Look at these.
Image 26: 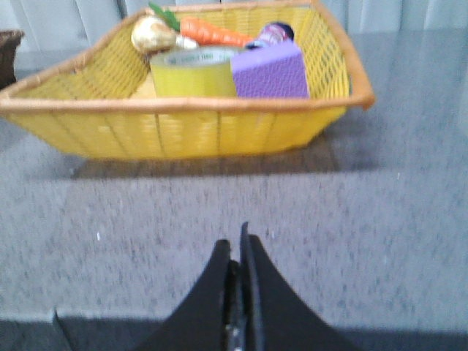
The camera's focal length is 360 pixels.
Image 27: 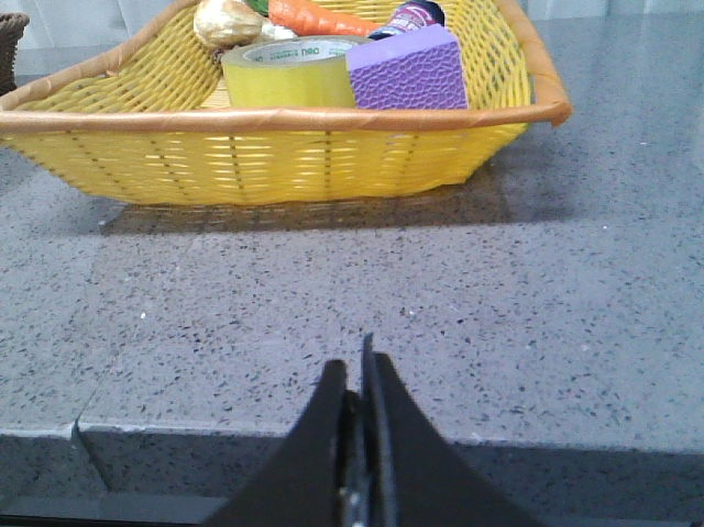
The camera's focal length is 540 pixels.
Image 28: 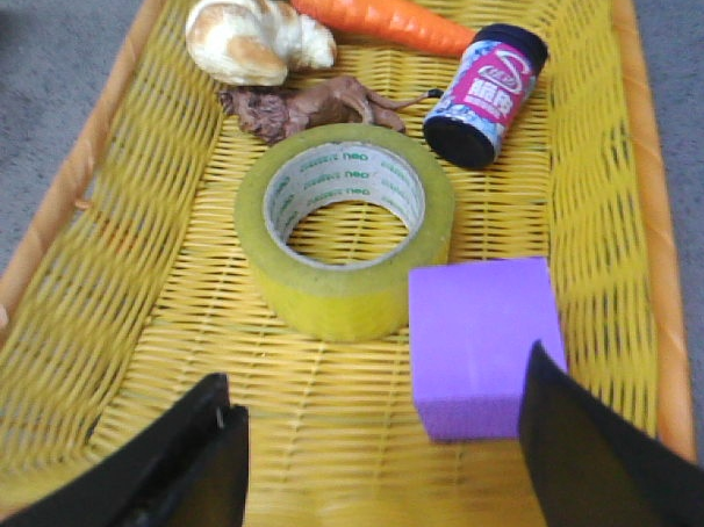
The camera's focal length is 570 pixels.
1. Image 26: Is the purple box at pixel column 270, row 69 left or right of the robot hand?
right
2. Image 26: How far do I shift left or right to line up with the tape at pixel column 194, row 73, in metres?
0.041 to the left
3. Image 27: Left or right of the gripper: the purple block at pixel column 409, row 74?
right
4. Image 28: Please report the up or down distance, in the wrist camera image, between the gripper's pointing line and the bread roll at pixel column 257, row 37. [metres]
0.071 up
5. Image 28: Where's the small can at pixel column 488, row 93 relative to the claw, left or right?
right
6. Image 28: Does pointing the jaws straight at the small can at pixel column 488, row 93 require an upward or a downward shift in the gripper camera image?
up
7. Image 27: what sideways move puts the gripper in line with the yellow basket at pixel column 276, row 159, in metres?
0.041 to the left
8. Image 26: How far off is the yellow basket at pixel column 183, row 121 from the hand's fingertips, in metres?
0.175
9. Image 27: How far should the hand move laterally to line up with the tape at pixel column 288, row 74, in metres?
0.042 to the left
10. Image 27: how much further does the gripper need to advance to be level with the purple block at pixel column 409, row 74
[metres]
0.204
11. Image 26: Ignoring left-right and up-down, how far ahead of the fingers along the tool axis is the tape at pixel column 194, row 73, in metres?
0.258
